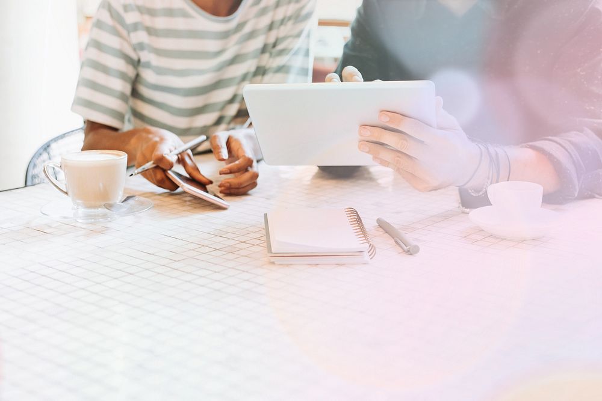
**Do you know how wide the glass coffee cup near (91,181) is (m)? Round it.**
0.10

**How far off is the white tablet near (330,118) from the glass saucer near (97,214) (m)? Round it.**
0.32

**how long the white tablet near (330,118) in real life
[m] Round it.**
0.21

